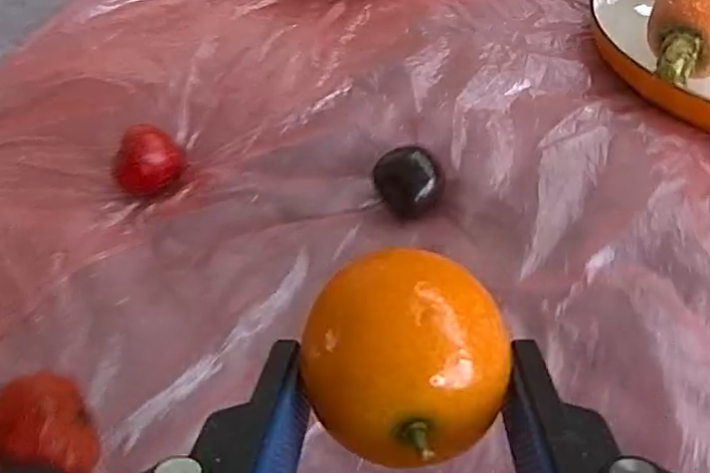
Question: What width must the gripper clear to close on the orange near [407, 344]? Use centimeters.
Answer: 3.6 cm

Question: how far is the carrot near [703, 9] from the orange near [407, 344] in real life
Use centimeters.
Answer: 24.4 cm

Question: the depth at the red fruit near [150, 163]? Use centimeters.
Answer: 26.0 cm

